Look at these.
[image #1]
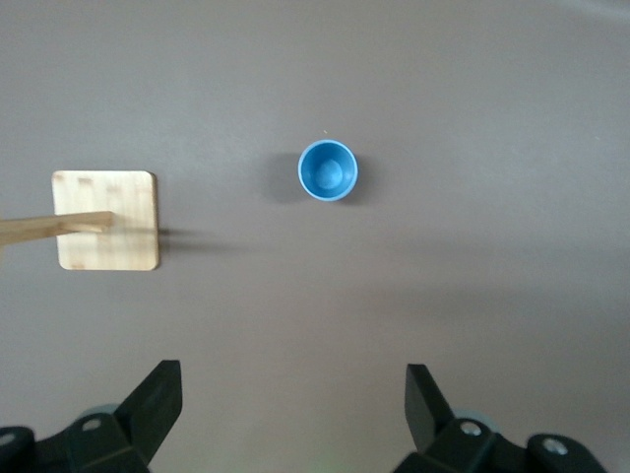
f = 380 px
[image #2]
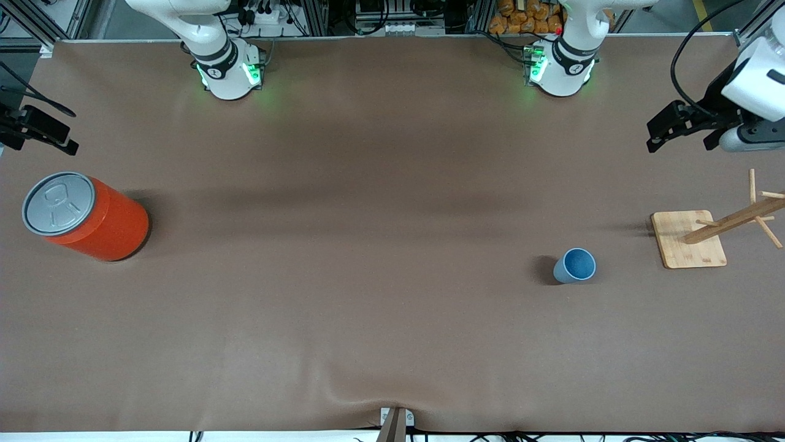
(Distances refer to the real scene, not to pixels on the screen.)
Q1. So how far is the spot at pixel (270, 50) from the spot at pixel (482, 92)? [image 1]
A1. 0.339 m.

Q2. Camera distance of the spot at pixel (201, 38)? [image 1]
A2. 0.587 m.

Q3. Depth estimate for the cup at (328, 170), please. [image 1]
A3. 0.611 m.

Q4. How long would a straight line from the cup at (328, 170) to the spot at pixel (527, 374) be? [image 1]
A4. 0.491 m.

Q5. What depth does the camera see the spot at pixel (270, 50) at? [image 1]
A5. 0.589 m.

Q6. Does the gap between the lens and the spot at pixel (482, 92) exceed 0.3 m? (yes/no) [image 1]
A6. Yes.

